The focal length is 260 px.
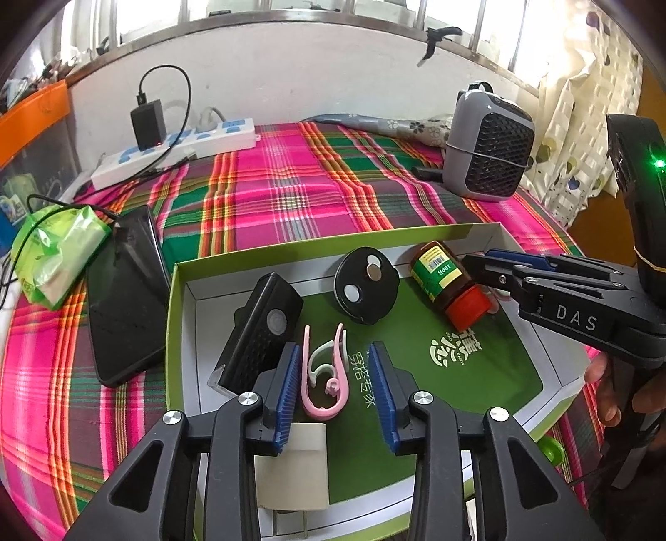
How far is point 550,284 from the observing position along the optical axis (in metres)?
0.080

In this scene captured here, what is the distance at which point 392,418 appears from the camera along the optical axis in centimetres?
7.1

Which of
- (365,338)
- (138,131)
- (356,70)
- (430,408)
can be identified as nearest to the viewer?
(430,408)

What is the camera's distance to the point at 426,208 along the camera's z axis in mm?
237

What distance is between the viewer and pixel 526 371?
13.3 centimetres

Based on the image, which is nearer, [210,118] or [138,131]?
[138,131]

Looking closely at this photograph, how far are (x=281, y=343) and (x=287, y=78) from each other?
1.377ft

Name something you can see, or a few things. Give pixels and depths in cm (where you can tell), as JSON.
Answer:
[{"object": "black disc", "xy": [364, 287], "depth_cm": 14.3}, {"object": "pink clip", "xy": [325, 375]}, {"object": "green-rimmed box", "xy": [175, 291], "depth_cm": 11.2}, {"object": "brown bottle", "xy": [448, 283], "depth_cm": 14.6}]

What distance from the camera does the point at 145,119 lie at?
8.38 inches

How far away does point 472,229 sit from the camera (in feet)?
0.566

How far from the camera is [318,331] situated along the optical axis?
0.142m

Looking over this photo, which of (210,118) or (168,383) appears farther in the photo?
(210,118)

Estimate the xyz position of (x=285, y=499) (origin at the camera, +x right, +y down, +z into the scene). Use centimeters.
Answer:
(-1.8, 8.3, 7.2)

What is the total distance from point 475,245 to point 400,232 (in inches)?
3.34

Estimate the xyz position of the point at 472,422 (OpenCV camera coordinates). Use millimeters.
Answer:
(47, 46, 67)

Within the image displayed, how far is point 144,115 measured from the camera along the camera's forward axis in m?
0.208

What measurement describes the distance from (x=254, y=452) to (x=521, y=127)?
13.35 inches

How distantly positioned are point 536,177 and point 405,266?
0.511m
